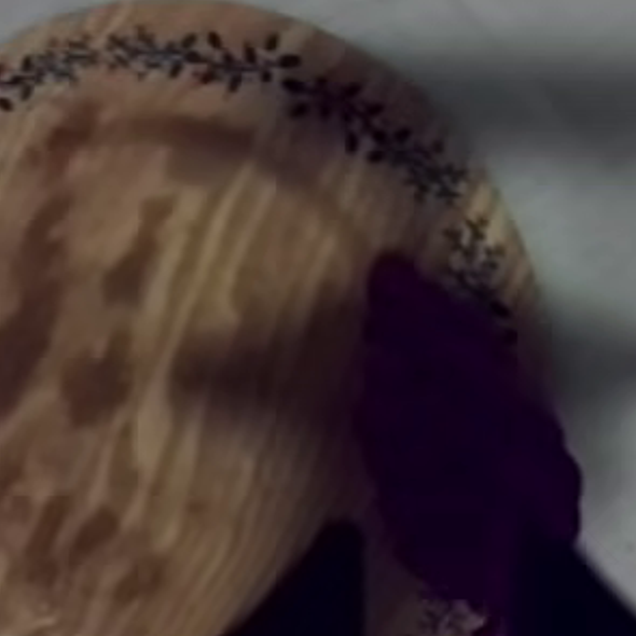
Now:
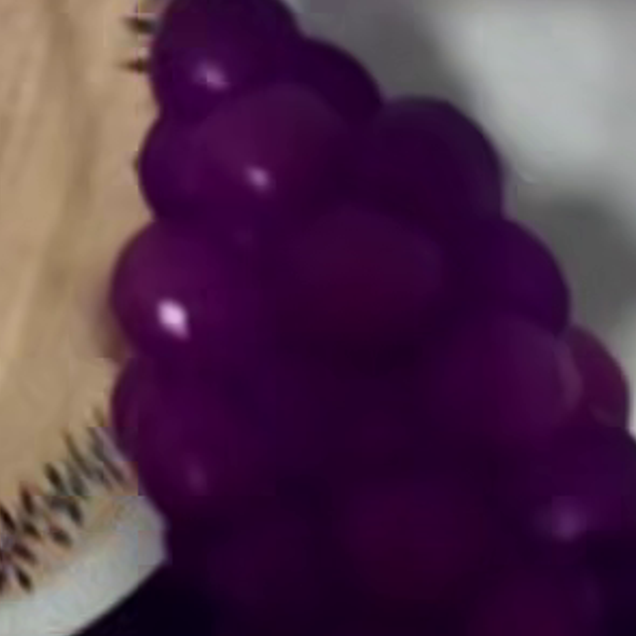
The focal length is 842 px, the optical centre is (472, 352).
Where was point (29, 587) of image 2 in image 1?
out of view
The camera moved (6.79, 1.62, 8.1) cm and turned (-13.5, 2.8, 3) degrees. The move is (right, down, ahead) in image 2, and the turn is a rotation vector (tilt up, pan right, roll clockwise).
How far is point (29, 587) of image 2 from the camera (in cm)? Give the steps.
Same point in image 1: out of view, so can't triangulate
Depth ≈ 22.4 cm
